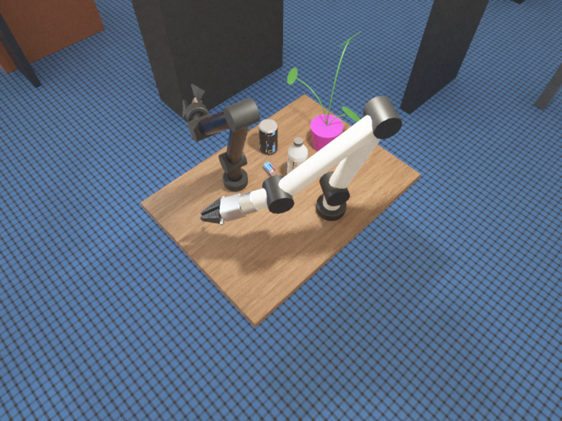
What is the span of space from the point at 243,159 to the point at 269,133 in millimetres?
159

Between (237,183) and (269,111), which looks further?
(269,111)

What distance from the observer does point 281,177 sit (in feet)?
3.869

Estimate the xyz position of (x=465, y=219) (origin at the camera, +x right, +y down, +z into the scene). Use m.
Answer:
(1.051, 0.050, 2.392)

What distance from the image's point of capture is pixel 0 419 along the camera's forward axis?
70.88 inches

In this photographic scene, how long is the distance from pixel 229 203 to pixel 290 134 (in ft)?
1.638

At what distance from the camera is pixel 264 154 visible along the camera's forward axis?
1.526 metres

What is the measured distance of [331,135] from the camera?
144.8 cm

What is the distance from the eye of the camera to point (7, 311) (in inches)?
81.45

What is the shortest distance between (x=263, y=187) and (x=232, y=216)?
0.407ft

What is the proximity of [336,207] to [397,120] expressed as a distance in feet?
1.257

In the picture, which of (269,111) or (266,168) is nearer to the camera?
(266,168)

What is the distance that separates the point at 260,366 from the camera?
1.932 m

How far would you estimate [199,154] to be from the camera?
265.0cm

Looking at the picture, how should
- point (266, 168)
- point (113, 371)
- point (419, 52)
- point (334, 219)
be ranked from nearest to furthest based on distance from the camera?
point (334, 219), point (266, 168), point (113, 371), point (419, 52)

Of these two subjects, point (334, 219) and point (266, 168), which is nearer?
point (334, 219)

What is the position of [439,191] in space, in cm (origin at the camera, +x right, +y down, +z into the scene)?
(94.3, -11.1, 249.9)

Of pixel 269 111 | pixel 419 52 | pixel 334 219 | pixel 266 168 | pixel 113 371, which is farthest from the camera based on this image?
pixel 269 111

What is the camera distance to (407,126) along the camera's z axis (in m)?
2.799

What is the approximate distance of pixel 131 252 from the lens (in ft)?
7.396

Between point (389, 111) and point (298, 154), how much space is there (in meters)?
0.385

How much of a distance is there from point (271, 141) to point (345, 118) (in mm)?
1497

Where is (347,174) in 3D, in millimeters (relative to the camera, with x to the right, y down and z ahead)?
(192, -105, 1214)
